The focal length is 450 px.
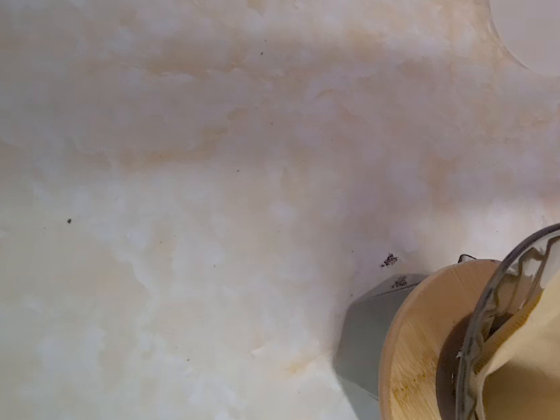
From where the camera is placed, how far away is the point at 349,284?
282mm

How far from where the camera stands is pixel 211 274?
270 mm

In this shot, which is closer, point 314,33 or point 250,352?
point 250,352

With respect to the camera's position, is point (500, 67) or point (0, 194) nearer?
point (0, 194)

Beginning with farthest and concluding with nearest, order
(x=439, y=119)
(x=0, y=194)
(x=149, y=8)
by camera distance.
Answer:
(x=439, y=119) > (x=149, y=8) > (x=0, y=194)

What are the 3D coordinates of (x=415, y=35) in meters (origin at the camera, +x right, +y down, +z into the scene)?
(0.104, -0.125, 0.331)

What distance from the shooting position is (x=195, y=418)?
25.3 cm

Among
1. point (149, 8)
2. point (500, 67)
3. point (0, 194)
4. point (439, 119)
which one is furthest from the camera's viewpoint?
point (500, 67)

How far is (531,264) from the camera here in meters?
0.12

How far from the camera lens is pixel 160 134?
28.3cm

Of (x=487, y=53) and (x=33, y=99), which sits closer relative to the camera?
(x=33, y=99)

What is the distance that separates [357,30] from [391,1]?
0.04 m

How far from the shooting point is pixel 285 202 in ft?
0.94

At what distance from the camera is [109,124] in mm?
279

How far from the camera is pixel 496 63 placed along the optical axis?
0.34 meters

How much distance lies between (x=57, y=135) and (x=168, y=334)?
0.11 m

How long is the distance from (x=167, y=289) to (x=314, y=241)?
8.5 centimetres

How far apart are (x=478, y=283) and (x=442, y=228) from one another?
0.413 feet

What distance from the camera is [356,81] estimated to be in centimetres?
31.3

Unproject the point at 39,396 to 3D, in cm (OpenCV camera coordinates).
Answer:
(-10.7, 8.3, 24.6)

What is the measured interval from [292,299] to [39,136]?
151mm

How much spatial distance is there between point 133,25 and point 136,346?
0.17m

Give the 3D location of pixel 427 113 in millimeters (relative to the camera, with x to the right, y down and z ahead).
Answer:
(109, -68, 318)
